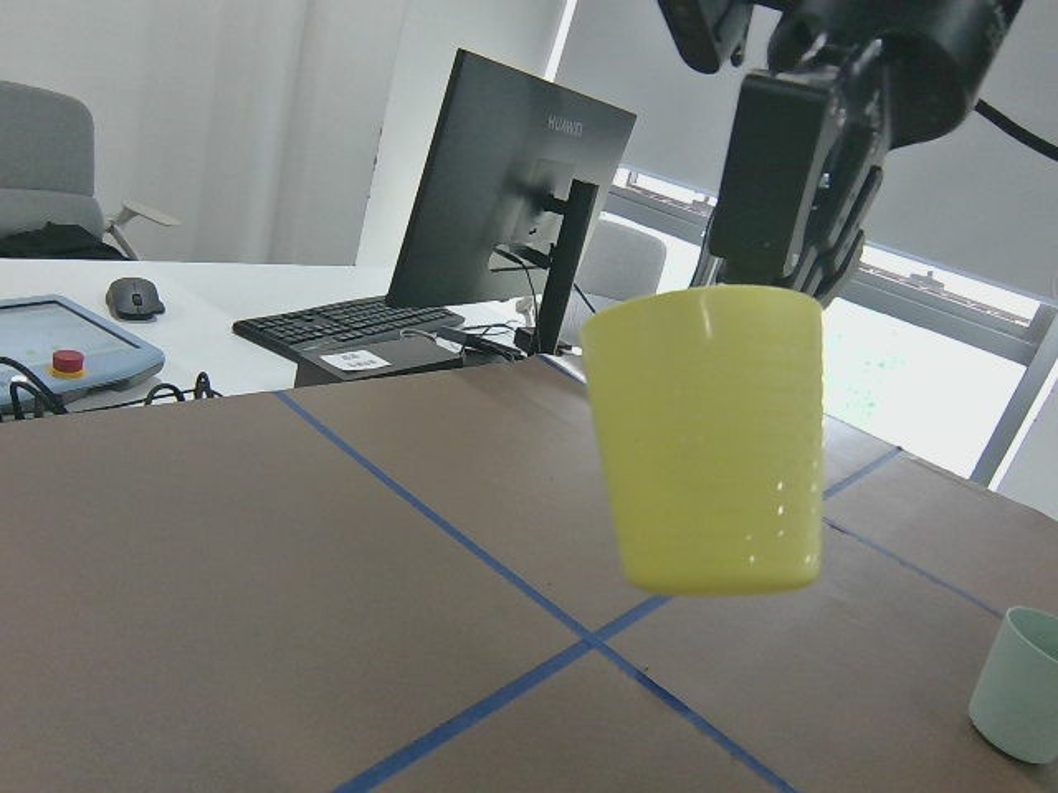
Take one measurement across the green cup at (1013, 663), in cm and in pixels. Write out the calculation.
Actual size ≈ 9.8 cm
Endpoints: (1013, 608), (1013, 755)
Apparent size = 755 - 608 = 147 px
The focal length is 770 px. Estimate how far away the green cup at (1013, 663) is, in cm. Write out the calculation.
Distance = focal length · actual size / apparent size = 770 · 9.8 / 147 = 51.3 cm
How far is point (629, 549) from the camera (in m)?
0.296
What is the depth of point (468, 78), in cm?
86.7
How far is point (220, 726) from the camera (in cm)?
37.8
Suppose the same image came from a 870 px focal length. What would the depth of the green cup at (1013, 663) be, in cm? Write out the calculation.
Distance = focal length · actual size / apparent size = 870 · 9.8 / 147 = 58.0 cm
